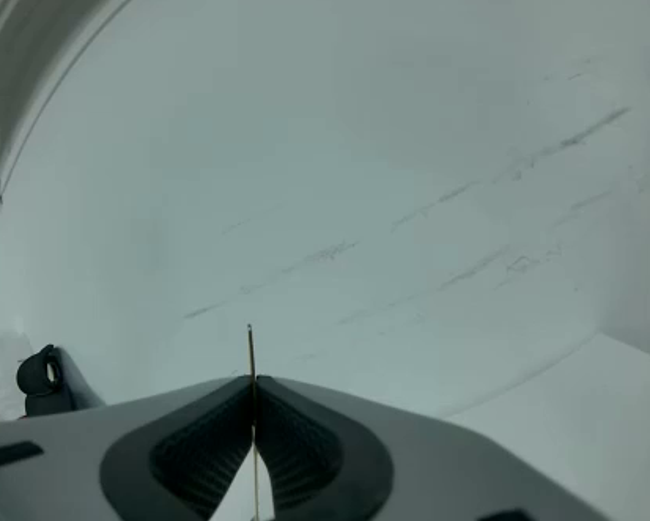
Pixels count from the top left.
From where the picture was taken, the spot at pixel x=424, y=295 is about 352 millimetres away.
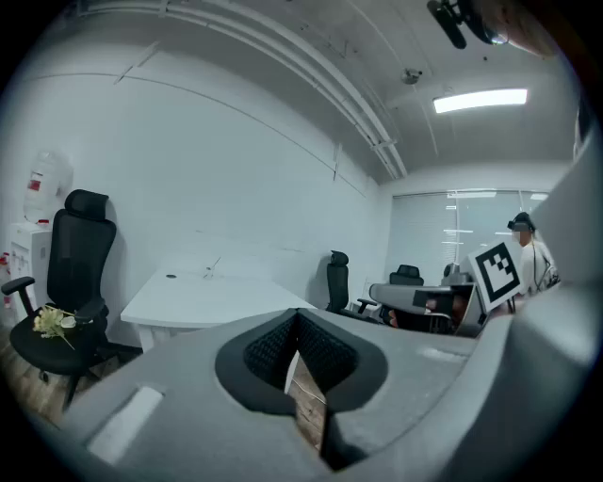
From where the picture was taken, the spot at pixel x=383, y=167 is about 2625 millimetres away.
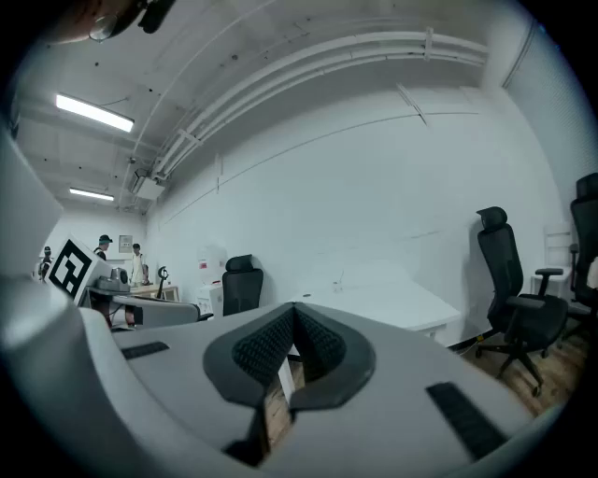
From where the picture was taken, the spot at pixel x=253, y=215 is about 1484 millimetres away.
